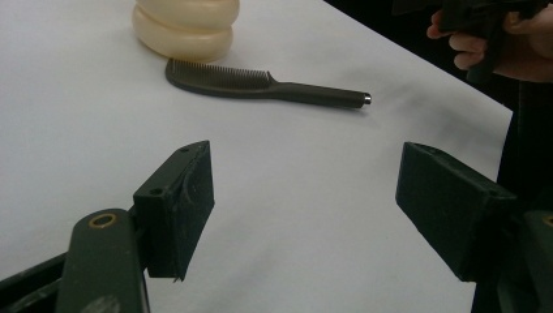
less depth (point (x=371, y=115) vs point (x=257, y=298)): point (x=257, y=298)
the comb at (x=260, y=85) depth (from camera): 0.289 m
greater camera distance (point (x=110, y=282), point (x=16, y=67)): point (x=16, y=67)
camera depth of point (x=352, y=88): 0.369 m
point-to-point distance the cup at (x=187, y=25)–the comb at (x=260, y=85): 0.086 m
lens-to-cup at (x=187, y=25) distance: 0.259 m
point (x=60, y=88) distance from viewpoint: 0.216 m
point (x=196, y=69) distance from viewpoint: 0.278 m
